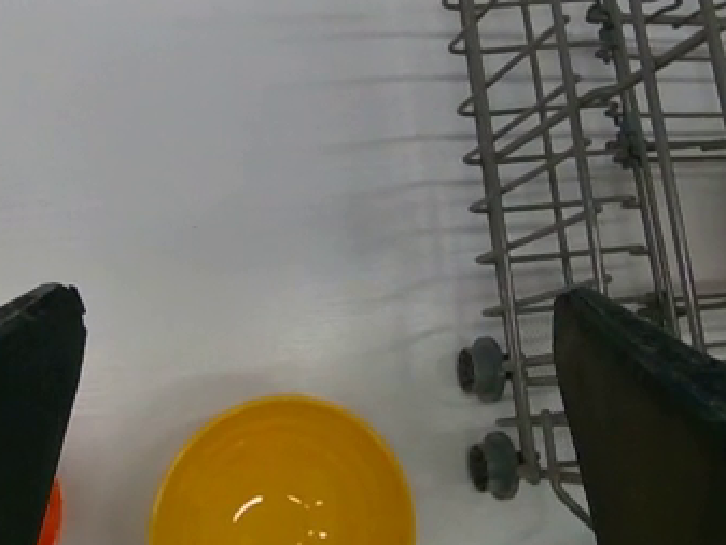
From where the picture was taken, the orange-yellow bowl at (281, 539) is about 42.5 centimetres away.
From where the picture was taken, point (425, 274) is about 49.0 centimetres away.
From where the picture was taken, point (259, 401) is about 41.9 centimetres away.
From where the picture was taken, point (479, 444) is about 47.1 centimetres away.
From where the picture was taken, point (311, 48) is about 49.7 centimetres away.
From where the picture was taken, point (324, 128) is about 49.0 centimetres away.
